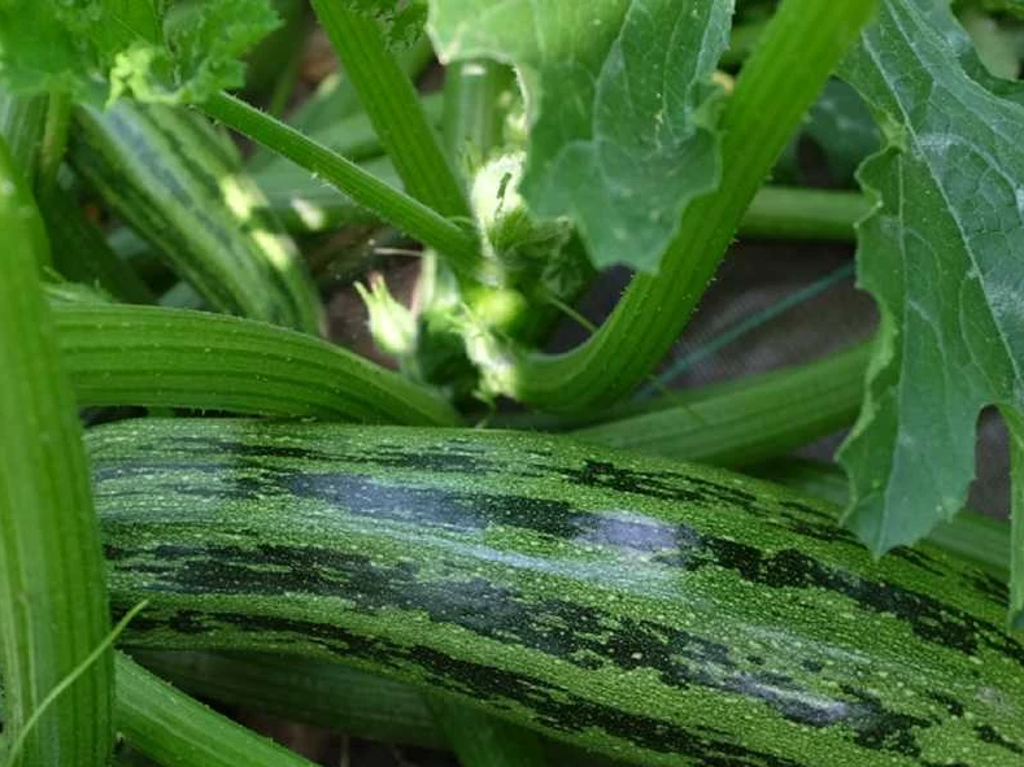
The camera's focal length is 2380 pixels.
Not the pixel distance, the real one: how far is the stem attached to courgette at <352, 182> from the green zucchini fruit at <596, 608>?
My estimate is 12.2 cm.
Would the stem attached to courgette at <352, 182> go between two walls 2 cm apart? Write 1 for yes and 0 for no.
1
distance from camera to the green zucchini fruit at <596, 608>?
Depth: 59.2 cm.
